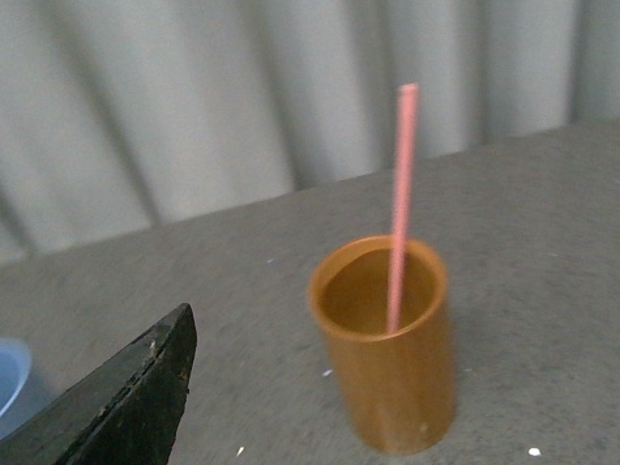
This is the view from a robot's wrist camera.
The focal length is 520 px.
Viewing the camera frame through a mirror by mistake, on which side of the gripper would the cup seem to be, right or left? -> right
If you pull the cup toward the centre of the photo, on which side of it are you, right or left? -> right
